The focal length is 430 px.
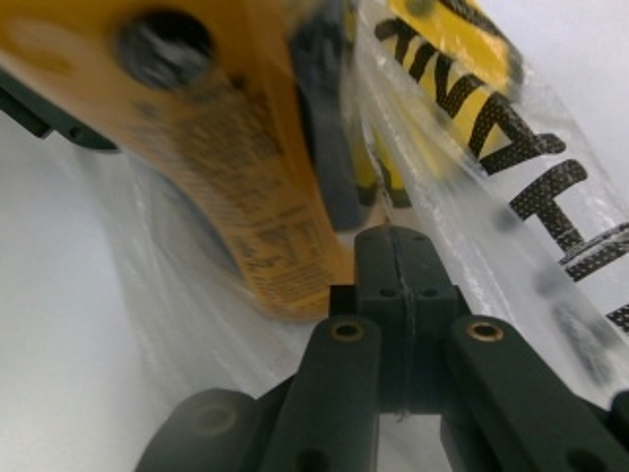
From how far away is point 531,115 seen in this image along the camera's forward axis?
166 mm

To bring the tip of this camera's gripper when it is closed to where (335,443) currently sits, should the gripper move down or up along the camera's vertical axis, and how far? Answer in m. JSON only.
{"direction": "down", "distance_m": 0.018}

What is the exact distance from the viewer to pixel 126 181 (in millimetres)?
189

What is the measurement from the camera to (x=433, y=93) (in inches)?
6.74

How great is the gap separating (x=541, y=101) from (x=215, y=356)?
0.161 meters

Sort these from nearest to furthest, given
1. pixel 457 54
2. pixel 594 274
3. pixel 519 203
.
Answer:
pixel 594 274 < pixel 519 203 < pixel 457 54

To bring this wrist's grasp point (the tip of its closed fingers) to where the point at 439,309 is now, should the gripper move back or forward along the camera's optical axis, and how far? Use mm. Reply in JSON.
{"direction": "back", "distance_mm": 35}

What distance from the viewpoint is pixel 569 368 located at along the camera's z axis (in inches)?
4.58

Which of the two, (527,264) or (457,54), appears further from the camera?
(457,54)

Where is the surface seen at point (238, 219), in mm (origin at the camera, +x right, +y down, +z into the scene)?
(-14, -3, 81)

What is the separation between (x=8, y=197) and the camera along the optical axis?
196 millimetres

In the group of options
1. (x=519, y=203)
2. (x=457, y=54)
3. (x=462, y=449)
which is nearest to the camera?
(x=462, y=449)

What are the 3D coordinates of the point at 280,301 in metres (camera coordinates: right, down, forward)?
(-0.009, 0.017, 0.112)

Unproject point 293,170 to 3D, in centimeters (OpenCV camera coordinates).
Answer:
(-0.4, -1.2, 8.2)

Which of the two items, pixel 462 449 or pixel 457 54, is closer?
pixel 462 449

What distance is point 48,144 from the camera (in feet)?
0.679

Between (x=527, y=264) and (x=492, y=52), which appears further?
(x=492, y=52)

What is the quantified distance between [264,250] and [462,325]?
0.044 metres

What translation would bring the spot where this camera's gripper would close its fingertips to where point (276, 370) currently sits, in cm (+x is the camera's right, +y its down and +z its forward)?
(-3.0, 3.5, 2.1)

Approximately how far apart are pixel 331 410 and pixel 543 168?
136mm

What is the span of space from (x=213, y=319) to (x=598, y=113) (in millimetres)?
171

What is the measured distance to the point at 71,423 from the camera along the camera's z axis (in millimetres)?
147

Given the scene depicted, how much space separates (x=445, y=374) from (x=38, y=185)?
194mm

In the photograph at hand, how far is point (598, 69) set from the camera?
0.573 feet

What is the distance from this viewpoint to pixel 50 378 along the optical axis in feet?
0.510

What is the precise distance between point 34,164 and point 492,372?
0.215 m

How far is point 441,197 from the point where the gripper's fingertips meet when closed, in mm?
58
